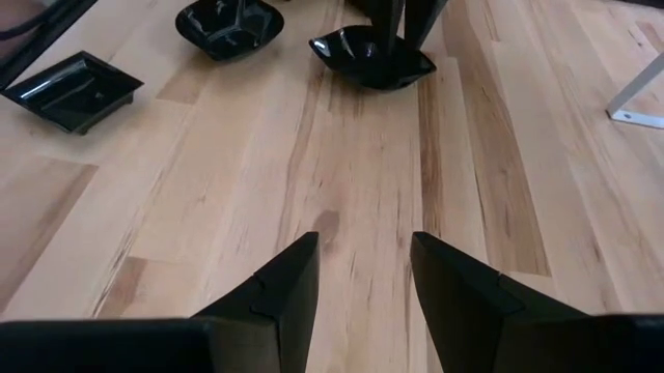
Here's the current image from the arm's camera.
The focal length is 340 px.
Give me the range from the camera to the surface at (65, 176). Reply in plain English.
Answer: Along the camera's viewing axis, the surface at (65, 176) is 21.4 cm out.
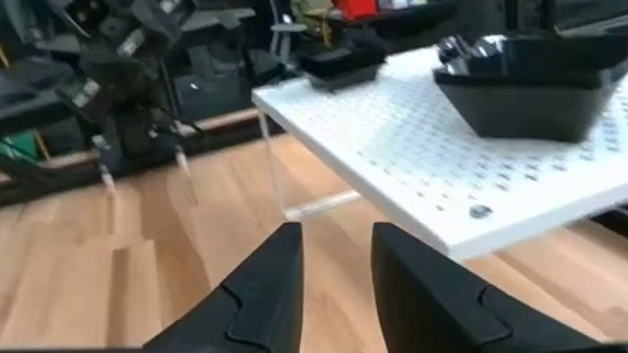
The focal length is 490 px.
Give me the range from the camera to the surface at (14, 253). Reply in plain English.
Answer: Along the camera's viewing axis, the surface at (14, 253) is 53.7 cm out.
